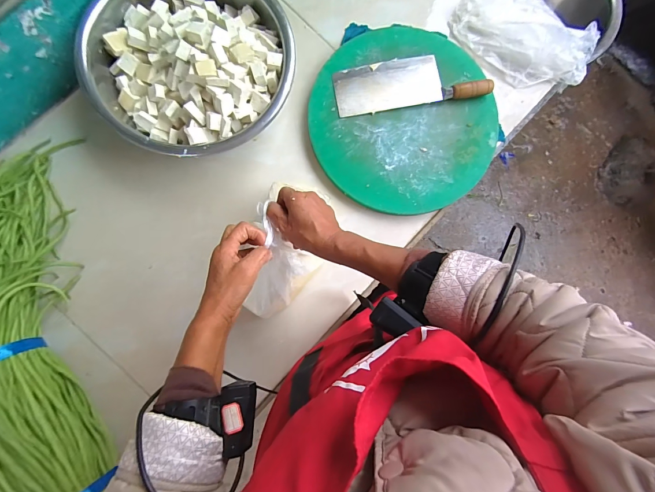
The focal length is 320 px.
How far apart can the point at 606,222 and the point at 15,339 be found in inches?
81.31

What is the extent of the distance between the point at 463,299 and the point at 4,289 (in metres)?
0.748

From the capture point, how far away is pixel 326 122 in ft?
2.290

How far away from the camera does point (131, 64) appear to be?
0.618 meters

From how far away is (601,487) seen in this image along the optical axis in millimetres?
141

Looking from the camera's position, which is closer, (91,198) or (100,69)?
(100,69)

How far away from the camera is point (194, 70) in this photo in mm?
565

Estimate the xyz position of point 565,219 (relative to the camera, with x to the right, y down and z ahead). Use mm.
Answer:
(1118, -123, 1448)

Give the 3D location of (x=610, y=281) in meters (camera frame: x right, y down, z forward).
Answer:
(1.294, 0.162, 1.397)

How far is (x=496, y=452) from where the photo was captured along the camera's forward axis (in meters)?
0.166

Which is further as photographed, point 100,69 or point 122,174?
point 122,174

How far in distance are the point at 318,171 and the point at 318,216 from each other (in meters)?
0.311

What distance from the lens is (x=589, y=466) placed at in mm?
150

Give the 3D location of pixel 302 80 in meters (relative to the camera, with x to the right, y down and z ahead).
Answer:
(-0.051, -0.358, 0.704)

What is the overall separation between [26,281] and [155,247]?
8.58 inches

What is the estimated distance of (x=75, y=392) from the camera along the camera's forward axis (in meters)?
0.612

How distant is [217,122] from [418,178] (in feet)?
1.350

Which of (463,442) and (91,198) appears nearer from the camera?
(463,442)

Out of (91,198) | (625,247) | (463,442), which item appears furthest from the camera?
(625,247)

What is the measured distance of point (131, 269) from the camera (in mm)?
685

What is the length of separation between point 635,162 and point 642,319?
2.334ft

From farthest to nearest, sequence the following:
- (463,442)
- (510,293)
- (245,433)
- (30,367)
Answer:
(30,367) > (245,433) > (510,293) > (463,442)

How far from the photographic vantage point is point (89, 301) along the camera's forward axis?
0.680 metres
